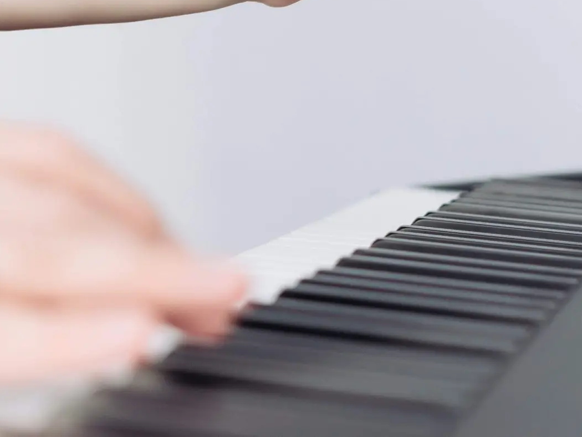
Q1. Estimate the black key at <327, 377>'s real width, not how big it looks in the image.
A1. 0.9cm.

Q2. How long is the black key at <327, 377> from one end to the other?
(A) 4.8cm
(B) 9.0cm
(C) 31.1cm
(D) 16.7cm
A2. B

